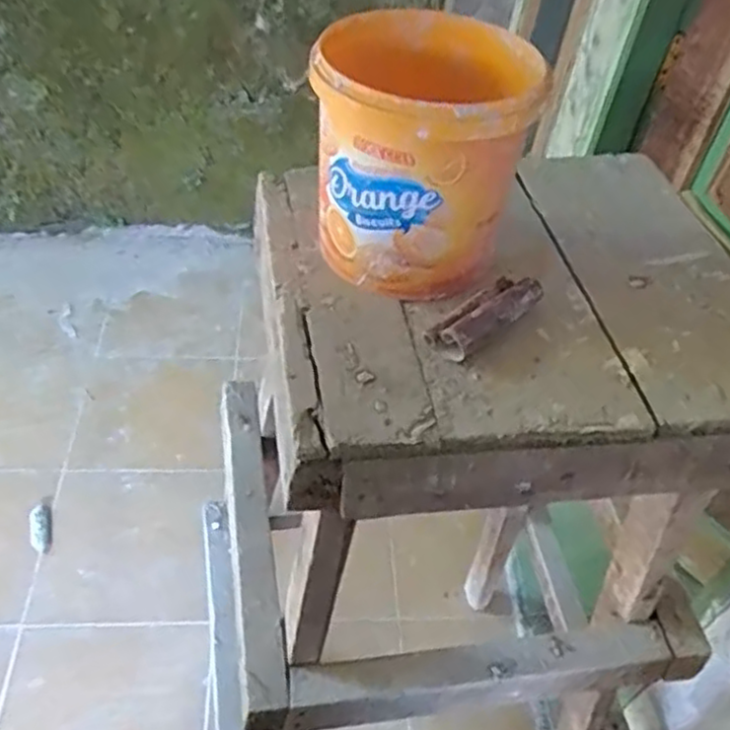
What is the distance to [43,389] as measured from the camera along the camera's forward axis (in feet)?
5.896

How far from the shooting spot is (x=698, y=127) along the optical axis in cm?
121.1

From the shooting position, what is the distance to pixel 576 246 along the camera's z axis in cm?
62.2

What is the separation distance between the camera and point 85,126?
197.3cm

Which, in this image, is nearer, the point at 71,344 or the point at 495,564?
the point at 495,564

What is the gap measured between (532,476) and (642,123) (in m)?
1.018

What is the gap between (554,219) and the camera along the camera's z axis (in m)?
0.644

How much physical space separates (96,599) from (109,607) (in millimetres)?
35

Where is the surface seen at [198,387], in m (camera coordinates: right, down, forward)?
(-0.440, 0.059, 1.903)

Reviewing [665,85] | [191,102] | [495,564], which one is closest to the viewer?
[665,85]

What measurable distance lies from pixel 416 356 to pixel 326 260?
0.121 m

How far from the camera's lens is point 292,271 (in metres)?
0.570

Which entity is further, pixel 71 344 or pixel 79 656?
pixel 71 344

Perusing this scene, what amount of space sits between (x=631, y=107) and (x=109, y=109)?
4.383 feet

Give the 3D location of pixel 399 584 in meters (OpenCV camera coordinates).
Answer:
(0.076, 0.493, 1.614)

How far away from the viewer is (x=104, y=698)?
4.566 feet

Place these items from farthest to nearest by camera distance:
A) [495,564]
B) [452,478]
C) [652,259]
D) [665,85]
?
[495,564]
[665,85]
[652,259]
[452,478]

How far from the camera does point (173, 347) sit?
1996 mm

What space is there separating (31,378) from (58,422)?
140 millimetres

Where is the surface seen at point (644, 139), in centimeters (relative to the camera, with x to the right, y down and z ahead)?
(50.2, -40.4, 130.3)

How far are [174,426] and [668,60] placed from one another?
1.328 metres

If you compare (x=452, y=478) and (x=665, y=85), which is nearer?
(x=452, y=478)

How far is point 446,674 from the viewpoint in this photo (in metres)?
0.690
